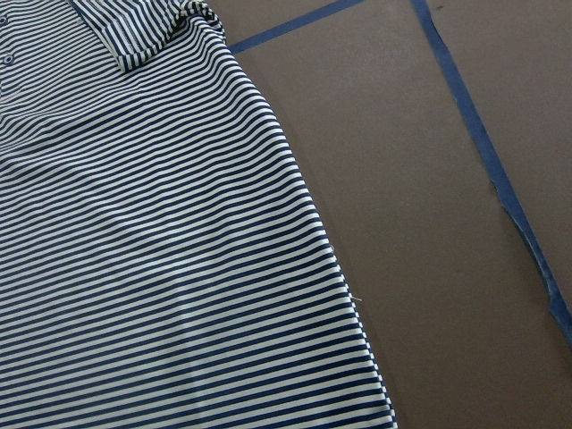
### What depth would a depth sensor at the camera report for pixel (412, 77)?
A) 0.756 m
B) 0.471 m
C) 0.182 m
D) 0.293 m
D)

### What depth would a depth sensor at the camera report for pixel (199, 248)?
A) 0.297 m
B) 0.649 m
A)

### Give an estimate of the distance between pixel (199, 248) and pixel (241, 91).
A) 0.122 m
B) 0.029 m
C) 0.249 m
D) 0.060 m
A)

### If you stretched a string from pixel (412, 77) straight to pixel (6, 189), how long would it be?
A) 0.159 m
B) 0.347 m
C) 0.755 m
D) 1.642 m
B)

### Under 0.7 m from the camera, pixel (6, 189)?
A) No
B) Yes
B)

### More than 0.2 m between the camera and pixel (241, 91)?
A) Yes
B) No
A)

